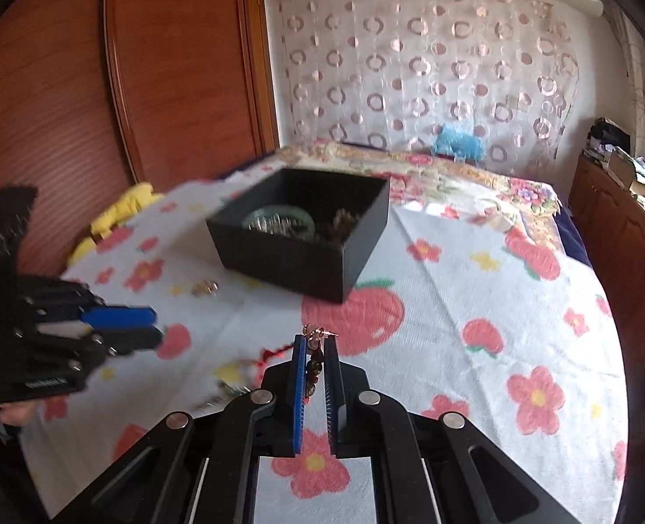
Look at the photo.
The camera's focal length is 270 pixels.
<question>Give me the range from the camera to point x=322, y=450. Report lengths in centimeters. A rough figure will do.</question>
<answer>12</answer>
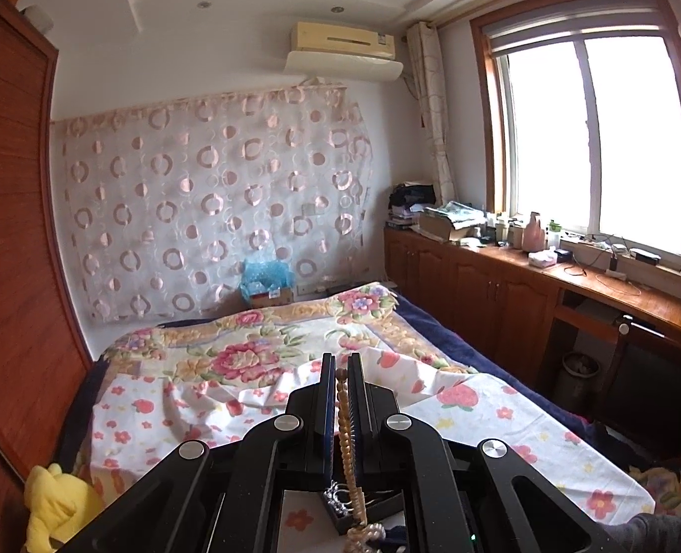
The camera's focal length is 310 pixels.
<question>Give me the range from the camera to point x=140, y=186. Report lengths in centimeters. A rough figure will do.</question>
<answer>164</answer>
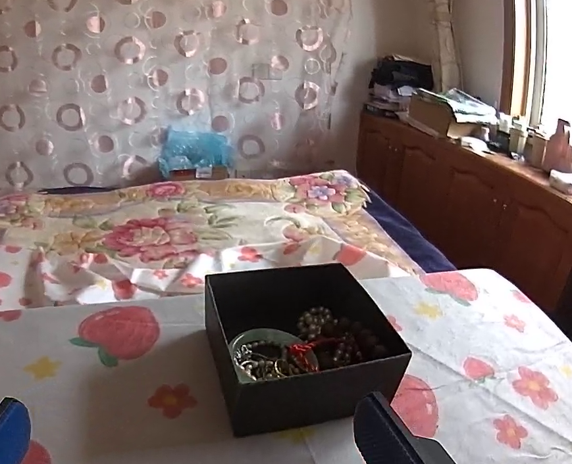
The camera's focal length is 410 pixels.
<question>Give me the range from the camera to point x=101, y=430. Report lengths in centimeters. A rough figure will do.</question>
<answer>24</answer>
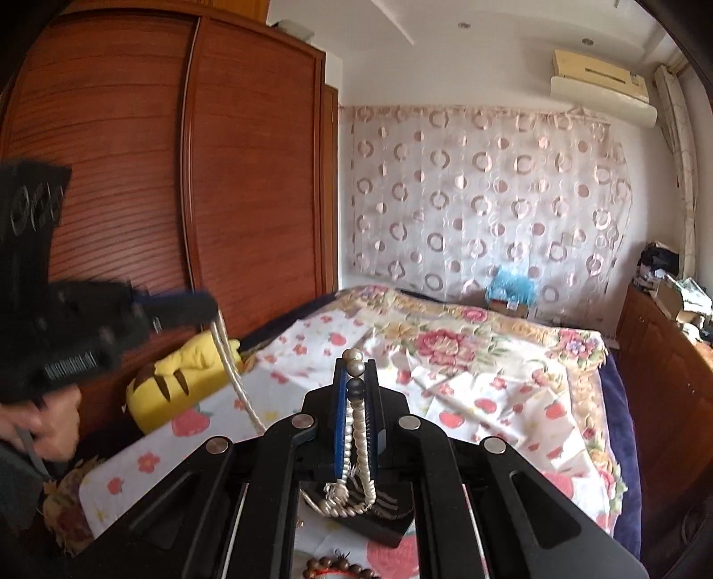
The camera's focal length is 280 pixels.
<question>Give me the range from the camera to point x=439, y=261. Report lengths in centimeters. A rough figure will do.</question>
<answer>205</answer>
